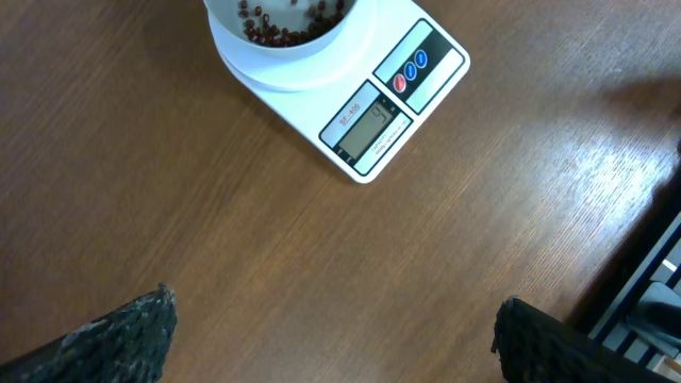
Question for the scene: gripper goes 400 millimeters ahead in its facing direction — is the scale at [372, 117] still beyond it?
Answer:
No.
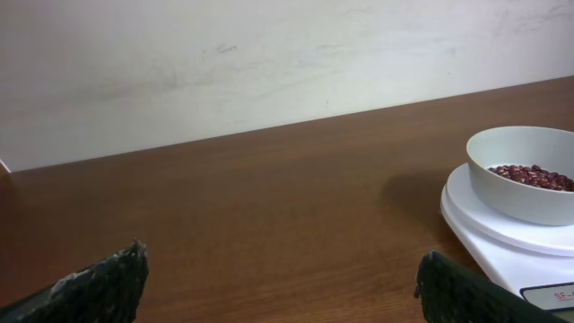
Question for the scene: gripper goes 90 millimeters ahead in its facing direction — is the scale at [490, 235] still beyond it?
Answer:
Yes.
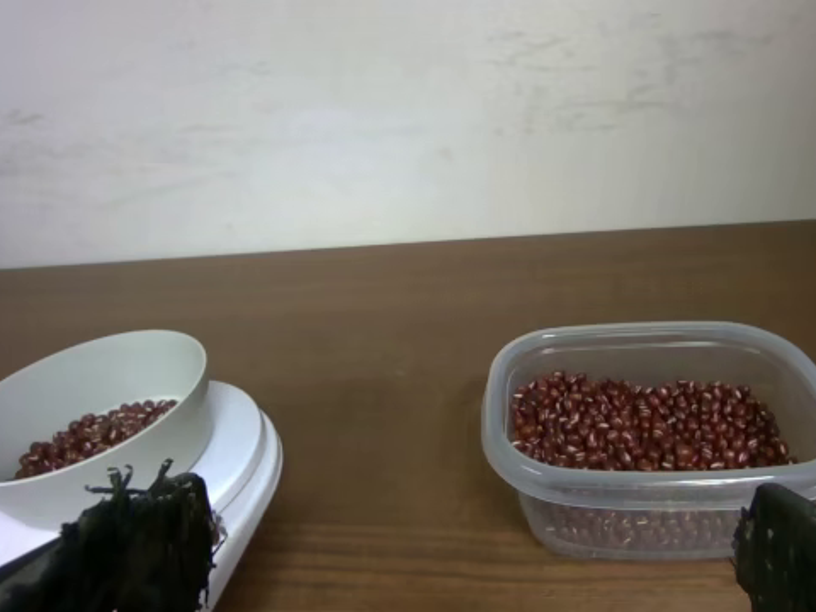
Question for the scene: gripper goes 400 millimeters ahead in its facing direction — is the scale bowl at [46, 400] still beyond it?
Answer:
No.
